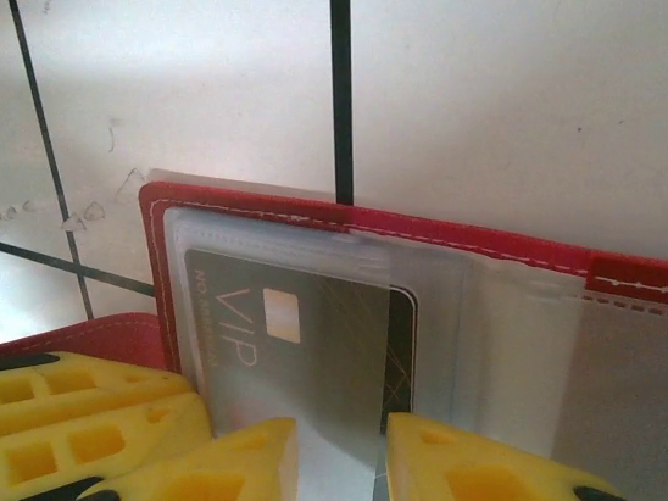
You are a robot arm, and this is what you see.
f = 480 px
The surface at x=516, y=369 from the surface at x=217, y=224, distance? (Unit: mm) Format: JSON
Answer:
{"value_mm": 65}
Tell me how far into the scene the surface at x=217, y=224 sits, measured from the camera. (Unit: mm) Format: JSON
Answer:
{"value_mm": 103}
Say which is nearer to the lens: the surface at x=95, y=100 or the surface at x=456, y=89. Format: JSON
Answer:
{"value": "surface at x=456, y=89"}
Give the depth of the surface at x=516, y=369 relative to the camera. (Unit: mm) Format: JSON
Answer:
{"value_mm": 81}
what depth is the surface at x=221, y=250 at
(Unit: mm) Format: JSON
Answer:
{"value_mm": 102}
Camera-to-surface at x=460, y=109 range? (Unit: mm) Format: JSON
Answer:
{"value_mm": 78}
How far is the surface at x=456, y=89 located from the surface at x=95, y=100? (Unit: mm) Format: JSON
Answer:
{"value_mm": 94}
